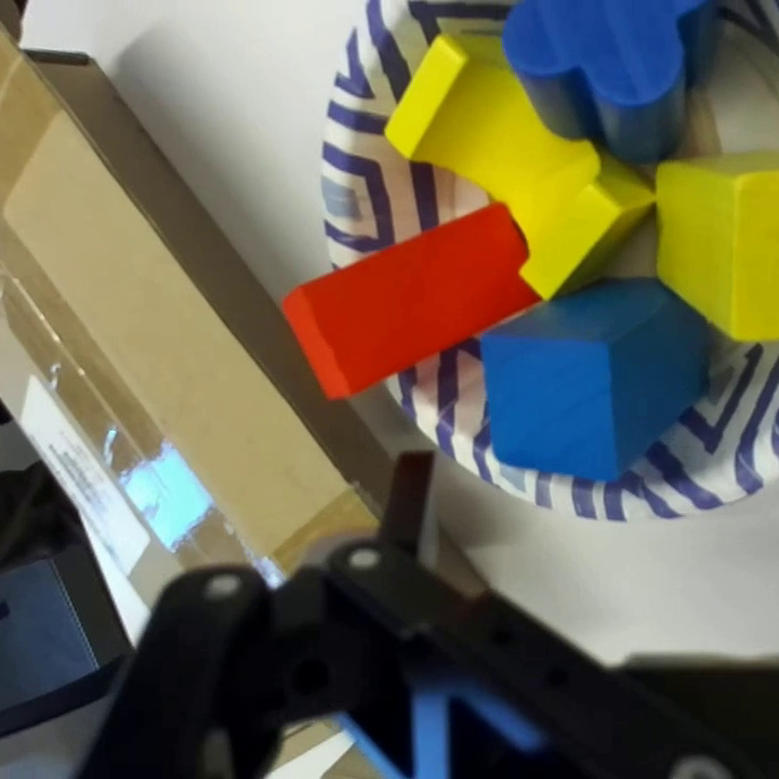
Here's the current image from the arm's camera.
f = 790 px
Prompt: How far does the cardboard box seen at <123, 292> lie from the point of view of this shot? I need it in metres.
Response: 0.235 m.

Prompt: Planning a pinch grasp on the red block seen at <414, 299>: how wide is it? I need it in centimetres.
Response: 2.8 cm.

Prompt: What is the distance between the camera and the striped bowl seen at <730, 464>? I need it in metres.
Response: 0.176 m.

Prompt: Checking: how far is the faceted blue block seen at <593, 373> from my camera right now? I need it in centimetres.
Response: 15.1 cm.

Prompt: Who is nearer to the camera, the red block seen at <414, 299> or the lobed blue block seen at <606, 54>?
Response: The lobed blue block.

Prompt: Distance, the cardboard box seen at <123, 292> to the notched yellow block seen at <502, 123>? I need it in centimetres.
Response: 12.6 cm.

